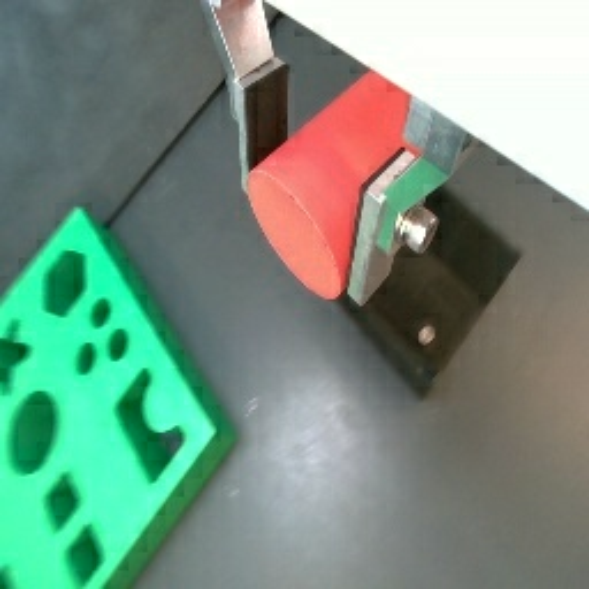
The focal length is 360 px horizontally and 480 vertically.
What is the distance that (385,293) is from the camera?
30.5 cm

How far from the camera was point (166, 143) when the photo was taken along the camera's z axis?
0.401 m

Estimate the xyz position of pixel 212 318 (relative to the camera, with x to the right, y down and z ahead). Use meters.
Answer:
(-0.072, 0.015, 0.346)

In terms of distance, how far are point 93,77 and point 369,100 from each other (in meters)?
0.332

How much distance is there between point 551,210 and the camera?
0.296 metres

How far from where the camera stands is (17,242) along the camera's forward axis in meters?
0.373

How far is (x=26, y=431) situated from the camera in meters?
0.325

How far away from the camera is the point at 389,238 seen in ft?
0.365

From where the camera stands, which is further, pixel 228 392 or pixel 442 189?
pixel 228 392

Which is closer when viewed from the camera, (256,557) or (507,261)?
(507,261)

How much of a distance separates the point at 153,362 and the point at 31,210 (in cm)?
20.6

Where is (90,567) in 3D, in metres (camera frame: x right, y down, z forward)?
(-0.156, 0.160, 0.282)

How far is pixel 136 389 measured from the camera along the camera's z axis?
0.304 m

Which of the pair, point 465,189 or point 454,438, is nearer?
point 454,438

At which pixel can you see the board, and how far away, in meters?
[88,426], 0.293 meters

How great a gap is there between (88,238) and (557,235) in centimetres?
41.4

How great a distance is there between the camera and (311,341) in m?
0.318

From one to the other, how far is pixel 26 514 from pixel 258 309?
22.6 centimetres
